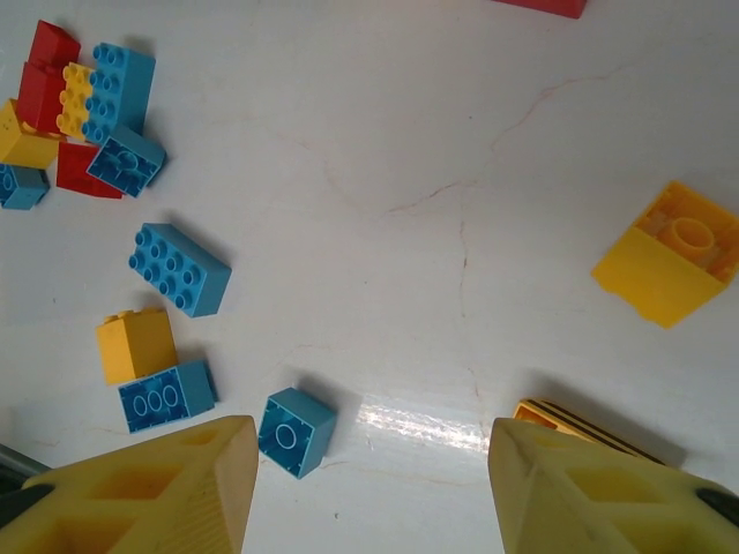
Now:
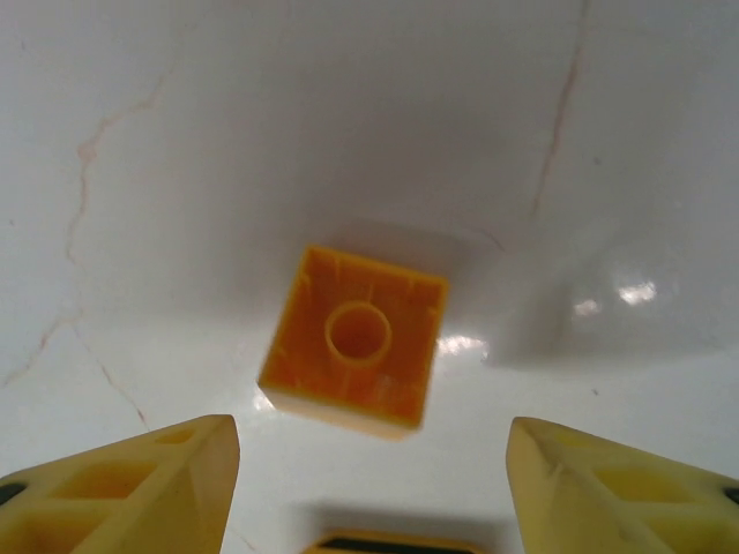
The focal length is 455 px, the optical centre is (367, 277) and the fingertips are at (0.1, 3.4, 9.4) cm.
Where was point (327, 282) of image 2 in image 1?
[678, 203]
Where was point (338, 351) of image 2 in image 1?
[679, 237]
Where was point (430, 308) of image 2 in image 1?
out of view
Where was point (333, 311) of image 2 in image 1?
[679, 217]
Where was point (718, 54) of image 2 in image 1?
out of view
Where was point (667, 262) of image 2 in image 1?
out of view
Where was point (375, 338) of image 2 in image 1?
[704, 241]
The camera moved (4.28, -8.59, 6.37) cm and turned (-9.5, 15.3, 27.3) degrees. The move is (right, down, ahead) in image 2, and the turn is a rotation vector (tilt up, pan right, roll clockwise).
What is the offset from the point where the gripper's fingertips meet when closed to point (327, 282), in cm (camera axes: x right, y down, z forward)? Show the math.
Same point in image 1: (678, 203)
Lens distortion: small
With the camera's turn undone = (678, 203) rotated by (9.5, -15.3, -27.3) degrees = (463, 37)
Parallax in y = 37 - 282 = -245 px
Pixels from centre = 37 - 277 = -240 px
Depth = (focal length * move down - pixels from centre * move ahead) / parallax = (455 * (-8.59) - (-240) * 6.37) / (-245) = (-3908.45 - (-1528.8)) / (-245) = -2379.65 / (-245) = 9.7 cm
Right of the camera = (x - centre x) * depth / focal length = (327 - 367) * 9.7 / 455 = -0.9 cm
Down from the camera = (y - centre y) * depth / focal length = (282 - 277) * 9.7 / 455 = 0.1 cm
Offset = (right, down, depth) - fingertips = (-0.9, 0.1, 9.7) - (0.1, 3.4, 9.4) = (-1.0, -3.3, 0.3) cm
If I closed now, would that point be between the fingertips? no
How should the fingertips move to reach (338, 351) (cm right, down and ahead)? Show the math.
Same point in image 1: (679, 237)
Lens distortion: small
With the camera's turn undone = (679, 237) rotated by (9.5, -15.3, -27.3) degrees = (475, 68)
Parallax in y = 68 - 351 = -283 px
Pixels from centre = 68 - 277 = -209 px
Depth = (focal length * move down - pixels from centre * move ahead) / parallax = (455 * (-8.59) - (-209) * 6.37) / (-283) = (-3908.45 - (-1331.33)) / (-283) = -2577.12 / (-283) = 9.1 cm
Right of the camera = (x - centre x) * depth / focal length = (338 - 367) * 9.1 / 455 = -0.6 cm
Down from the camera = (y - centre y) * depth / focal length = (351 - 277) * 9.1 / 455 = 1.5 cm
Offset = (right, down, depth) - fingertips = (-0.6, 1.5, 9.1) - (0.1, 3.4, 9.4) = (-0.7, -1.9, -0.3) cm
If I closed now, would that point be between the fingertips? maybe
